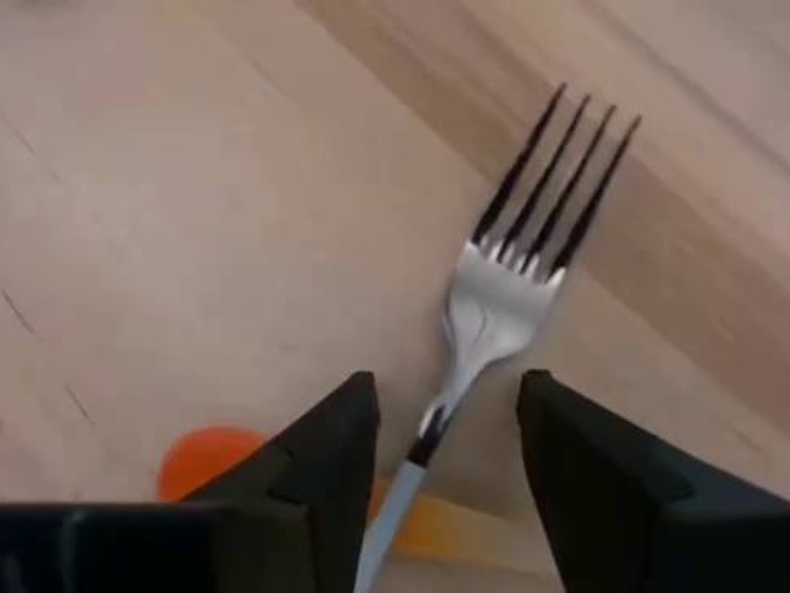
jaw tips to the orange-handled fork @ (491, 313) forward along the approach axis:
0.01 m
